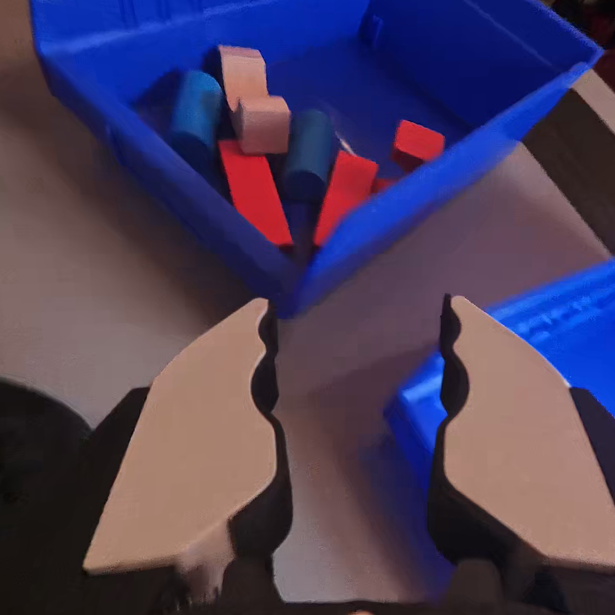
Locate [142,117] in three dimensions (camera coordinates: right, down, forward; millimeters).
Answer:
(-108, -127, 328)

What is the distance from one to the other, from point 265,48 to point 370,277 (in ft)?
0.697

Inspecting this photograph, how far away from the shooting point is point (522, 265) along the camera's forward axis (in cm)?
32.5

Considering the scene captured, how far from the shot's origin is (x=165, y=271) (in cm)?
27.0

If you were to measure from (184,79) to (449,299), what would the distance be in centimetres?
26.4

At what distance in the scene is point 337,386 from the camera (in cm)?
24.9

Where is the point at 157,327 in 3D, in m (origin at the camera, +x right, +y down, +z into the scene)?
(-0.077, 0.013, 0.251)

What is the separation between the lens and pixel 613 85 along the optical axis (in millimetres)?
1755

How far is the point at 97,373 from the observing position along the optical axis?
23.3cm

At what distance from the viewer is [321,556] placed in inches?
7.99

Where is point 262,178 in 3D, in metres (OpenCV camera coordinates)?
(-0.025, -0.080, 0.294)

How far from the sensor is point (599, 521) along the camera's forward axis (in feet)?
0.194

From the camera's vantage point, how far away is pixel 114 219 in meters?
0.282

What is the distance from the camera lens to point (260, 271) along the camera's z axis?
8.83 inches
